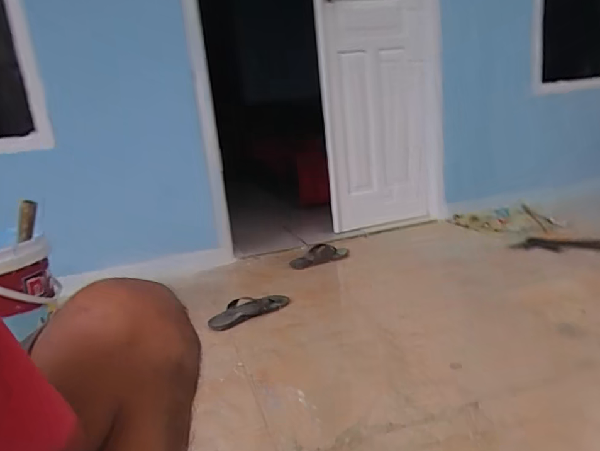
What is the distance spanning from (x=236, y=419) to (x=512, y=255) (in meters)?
1.277

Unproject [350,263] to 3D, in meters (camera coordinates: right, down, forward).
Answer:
(0.214, 0.161, 1.904)

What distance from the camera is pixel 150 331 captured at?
0.389 m

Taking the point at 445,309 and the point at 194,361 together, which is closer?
the point at 194,361

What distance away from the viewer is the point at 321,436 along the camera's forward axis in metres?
0.885

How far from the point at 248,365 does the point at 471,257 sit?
3.418 feet

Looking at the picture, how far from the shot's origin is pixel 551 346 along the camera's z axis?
1.140 metres

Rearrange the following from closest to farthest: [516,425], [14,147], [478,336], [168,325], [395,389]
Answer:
[168,325]
[516,425]
[395,389]
[478,336]
[14,147]

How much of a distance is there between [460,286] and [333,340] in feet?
1.835

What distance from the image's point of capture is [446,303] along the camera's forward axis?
4.799 ft

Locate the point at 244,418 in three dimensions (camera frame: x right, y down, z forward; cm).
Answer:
(-12.0, 41.9, 97.8)

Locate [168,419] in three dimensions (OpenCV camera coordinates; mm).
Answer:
(-115, 170, 395)

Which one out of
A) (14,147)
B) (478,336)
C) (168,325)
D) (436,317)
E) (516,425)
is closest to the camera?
(168,325)

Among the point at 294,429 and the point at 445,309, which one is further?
the point at 445,309

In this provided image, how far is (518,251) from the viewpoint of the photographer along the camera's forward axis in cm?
177.2

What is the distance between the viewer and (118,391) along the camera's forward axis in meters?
0.378

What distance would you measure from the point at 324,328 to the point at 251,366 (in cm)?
27.9

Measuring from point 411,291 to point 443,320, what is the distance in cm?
26.0

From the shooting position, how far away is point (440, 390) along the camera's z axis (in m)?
0.992

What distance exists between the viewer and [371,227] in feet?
7.875

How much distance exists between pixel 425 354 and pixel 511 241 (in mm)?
965

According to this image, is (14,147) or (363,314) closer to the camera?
(363,314)

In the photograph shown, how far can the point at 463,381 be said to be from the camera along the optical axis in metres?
1.009
